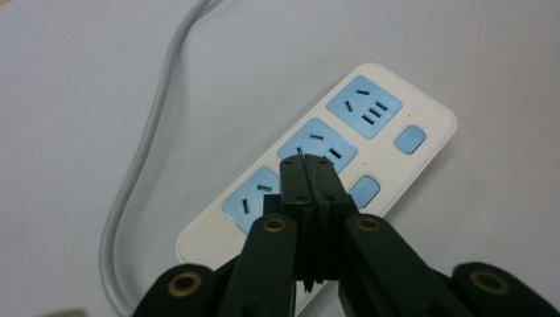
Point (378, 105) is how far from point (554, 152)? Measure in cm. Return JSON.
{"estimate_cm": 12}
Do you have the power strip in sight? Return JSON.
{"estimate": true}
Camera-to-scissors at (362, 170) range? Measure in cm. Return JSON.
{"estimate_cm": null}
